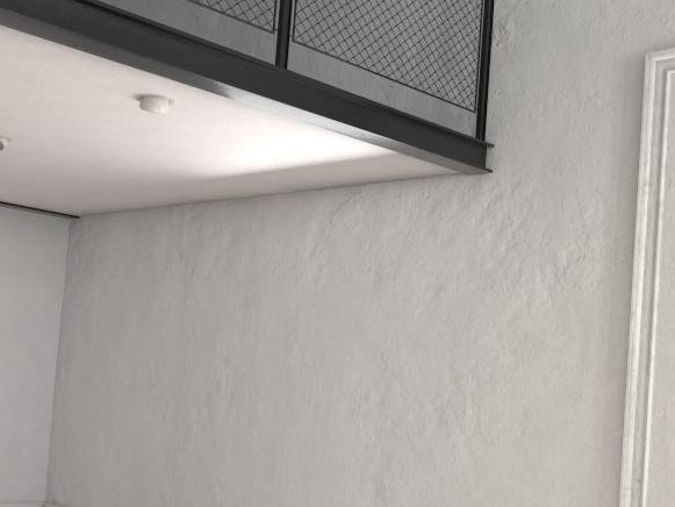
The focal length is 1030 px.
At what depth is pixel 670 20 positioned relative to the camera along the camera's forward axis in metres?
4.99

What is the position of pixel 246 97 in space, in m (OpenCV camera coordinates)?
(-0.38, -0.66, 4.38)

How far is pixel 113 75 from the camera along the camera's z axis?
423cm

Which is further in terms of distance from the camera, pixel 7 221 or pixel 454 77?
pixel 7 221

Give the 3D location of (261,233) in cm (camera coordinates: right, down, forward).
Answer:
(-50, -13, 675)

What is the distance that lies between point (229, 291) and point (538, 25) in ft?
8.74

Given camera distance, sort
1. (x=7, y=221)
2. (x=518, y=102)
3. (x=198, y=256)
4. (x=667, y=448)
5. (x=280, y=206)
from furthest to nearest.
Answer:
(x=7, y=221) > (x=198, y=256) > (x=280, y=206) > (x=518, y=102) > (x=667, y=448)

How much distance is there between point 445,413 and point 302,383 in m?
1.11

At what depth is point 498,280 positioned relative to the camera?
5.42 metres

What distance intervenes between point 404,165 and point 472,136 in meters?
0.41

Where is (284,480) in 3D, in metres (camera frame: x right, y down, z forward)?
(-0.33, 1.40, 6.29)

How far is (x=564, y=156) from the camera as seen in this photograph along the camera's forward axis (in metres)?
5.27

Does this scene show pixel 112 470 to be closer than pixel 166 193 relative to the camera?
No

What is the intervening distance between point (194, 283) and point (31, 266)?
174 centimetres

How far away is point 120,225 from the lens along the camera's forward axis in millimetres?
7883

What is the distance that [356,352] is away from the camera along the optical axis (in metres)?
6.03

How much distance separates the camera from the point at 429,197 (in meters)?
5.82

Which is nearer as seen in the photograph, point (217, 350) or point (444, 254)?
point (444, 254)

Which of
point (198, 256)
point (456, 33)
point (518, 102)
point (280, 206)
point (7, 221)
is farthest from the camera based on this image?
point (7, 221)

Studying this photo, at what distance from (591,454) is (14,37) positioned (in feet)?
10.4

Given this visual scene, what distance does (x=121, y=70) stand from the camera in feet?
13.6

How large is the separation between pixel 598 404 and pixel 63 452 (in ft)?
15.4

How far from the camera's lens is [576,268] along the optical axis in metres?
5.12
